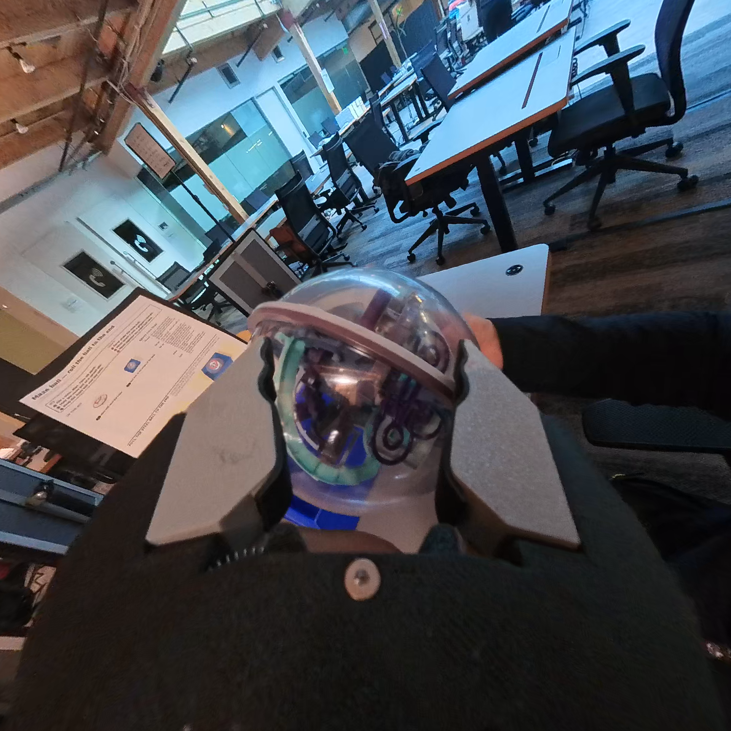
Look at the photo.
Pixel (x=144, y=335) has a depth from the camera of 2.1 ft.
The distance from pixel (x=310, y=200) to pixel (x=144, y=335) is 9.2 ft.
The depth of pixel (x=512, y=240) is 5.9 ft.
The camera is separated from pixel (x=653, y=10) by 10.2 ft.
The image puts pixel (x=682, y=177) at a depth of 5.0 ft.
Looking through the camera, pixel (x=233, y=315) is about 14.7 ft away.
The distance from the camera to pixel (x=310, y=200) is 9.8 ft.
